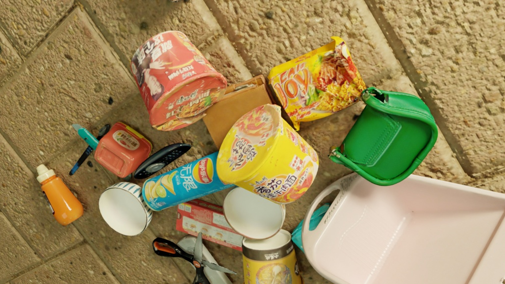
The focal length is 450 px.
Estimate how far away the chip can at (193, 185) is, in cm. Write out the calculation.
Opposite edges: (144, 201), (217, 171)
True size across the view: about 14.6 cm
Size in pixels = sqrt((217 - 144)^2 + (201 - 171)^2) = 79 px
Depth = focal length * true size / size in pixels = 450 * 14.6 / 79 = 83.2 cm
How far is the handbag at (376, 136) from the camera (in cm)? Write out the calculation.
Opposite edges: (414, 95), (368, 181)
True size across the view: about 14.3 cm
Size in pixels = sqrt((414 - 368)^2 + (181 - 95)^2) = 98 px
Depth = focal length * true size / size in pixels = 450 * 14.3 / 98 = 65.7 cm
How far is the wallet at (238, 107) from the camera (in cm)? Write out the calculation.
Opposite edges: (207, 130), (265, 82)
True size across the view: about 12.8 cm
Size in pixels = sqrt((265 - 207)^2 + (130 - 82)^2) = 75 px
Depth = focal length * true size / size in pixels = 450 * 12.8 / 75 = 76.8 cm
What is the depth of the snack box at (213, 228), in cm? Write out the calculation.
Opposite edges: (176, 215), (242, 236)
True size across the view: about 14.0 cm
Size in pixels = sqrt((242 - 176)^2 + (236 - 215)^2) = 69 px
Depth = focal length * true size / size in pixels = 450 * 14.0 / 69 = 91.3 cm
